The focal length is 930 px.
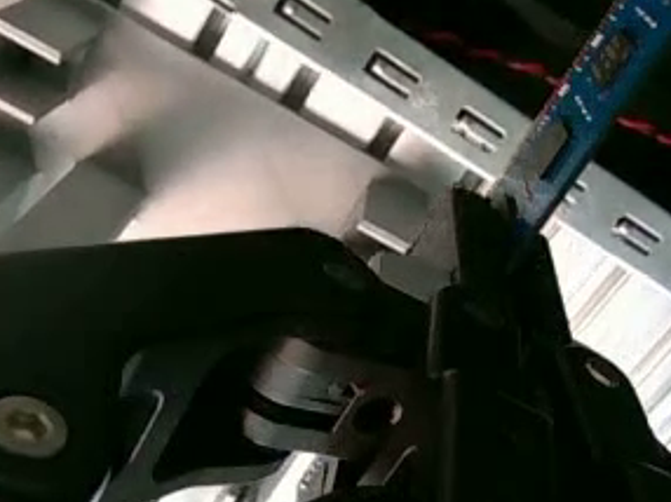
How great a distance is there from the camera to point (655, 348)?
1.340 feet

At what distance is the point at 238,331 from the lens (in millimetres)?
102

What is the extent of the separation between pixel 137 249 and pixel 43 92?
11.06 inches

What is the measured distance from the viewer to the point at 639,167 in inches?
8.48

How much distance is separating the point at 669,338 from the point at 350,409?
1.073ft

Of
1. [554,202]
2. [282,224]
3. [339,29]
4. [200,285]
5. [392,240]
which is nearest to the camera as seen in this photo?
[200,285]

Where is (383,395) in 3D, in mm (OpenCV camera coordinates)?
(6, 18, 115)

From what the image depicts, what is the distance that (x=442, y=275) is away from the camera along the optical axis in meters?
0.14

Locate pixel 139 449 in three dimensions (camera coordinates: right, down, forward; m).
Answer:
(-0.021, 0.021, 0.099)

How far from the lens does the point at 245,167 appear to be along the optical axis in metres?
0.39

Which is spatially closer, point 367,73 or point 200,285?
point 200,285

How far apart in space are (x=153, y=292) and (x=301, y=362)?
2.1cm

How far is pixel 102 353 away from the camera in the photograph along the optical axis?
8.9 cm

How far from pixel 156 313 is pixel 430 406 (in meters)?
0.03

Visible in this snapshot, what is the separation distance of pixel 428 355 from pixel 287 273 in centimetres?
2.0

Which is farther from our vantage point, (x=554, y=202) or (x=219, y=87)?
(x=219, y=87)

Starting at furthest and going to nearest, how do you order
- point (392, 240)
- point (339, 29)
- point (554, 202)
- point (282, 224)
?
point (282, 224)
point (392, 240)
point (339, 29)
point (554, 202)

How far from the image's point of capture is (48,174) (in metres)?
0.40

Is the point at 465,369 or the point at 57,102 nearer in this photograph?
the point at 465,369

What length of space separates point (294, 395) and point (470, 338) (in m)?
0.02

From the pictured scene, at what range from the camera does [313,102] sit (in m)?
0.38

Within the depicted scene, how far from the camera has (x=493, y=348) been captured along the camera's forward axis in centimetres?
11.5

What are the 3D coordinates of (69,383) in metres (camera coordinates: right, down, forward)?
(-0.023, 0.012, 0.084)
